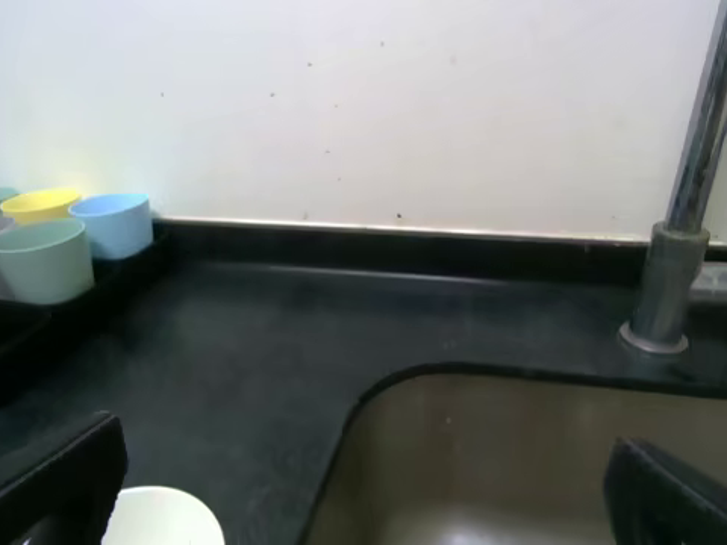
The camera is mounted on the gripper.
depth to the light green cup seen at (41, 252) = 16 in
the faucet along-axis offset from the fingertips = 10 in
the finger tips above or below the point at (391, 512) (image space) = Above
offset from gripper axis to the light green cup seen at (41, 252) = Left 11 in and down 4 in
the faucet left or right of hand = Right
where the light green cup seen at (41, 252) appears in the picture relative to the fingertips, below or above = Above
